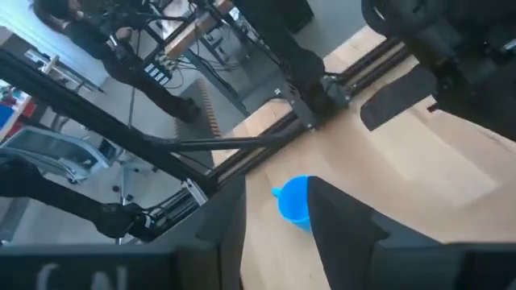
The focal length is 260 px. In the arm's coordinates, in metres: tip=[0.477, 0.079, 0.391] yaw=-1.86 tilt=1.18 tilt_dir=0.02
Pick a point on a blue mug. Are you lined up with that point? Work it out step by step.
Blue mug: at (294, 200)
Spot straight below the gripper: below the picture
Error right in the picture ~ -0.167 m
Error up in the picture ~ 0.196 m
Picture right, in the arm's axes = (cos(yaw), sin(yaw)) = (cos(-1.86), sin(-1.86)) = (-0.285, -0.958)
Picture up, in the arm's axes = (-sin(yaw), cos(yaw)) = (0.958, -0.285)
Move = error right * picture right + error up * picture up = -0.167 * (-0.285, -0.958) + 0.196 * (0.958, -0.285) = (0.235, 0.104) m
Target = tip + move = (0.477, 0.079) + (0.235, 0.104) = (0.712, 0.183) m
Distance to move = sqrt(0.235**2 + 0.104**2) = 0.257 m
Lined up (within 0.02 m)? 0.257 >= 0.02, so no
